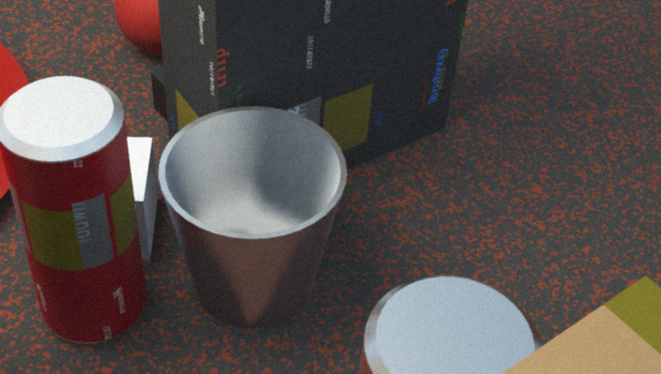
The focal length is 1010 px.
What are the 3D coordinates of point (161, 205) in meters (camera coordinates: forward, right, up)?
(0.570, -0.096, -0.010)

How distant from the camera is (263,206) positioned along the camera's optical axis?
0.540 meters

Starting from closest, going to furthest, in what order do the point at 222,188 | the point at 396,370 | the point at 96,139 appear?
the point at 396,370 → the point at 96,139 → the point at 222,188

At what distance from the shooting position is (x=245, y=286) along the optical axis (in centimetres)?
47.9

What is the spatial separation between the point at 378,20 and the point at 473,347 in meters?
0.220

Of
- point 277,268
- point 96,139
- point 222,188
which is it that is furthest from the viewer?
point 222,188

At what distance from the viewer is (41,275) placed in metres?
0.467

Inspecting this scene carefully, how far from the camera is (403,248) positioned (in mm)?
558

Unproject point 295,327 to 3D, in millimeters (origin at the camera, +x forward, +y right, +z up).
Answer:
(516, -18, -72)

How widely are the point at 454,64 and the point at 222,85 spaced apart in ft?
0.525

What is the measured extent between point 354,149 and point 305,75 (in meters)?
0.080

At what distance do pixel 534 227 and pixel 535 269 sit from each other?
3.1 centimetres

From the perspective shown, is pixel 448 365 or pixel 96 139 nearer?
pixel 448 365

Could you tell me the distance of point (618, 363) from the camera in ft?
1.012

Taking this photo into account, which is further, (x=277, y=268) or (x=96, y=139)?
(x=277, y=268)

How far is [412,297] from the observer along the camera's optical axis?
1.244ft

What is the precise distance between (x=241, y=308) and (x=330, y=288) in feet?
0.191

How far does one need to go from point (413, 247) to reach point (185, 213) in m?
0.155

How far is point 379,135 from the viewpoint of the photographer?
1.948 ft

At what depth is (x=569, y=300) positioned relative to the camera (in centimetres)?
53.9

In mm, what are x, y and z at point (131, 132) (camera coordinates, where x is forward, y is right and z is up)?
(610, -121, 33)

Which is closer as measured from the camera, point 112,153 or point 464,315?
point 464,315

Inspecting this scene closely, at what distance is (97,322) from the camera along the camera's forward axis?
0.487 m
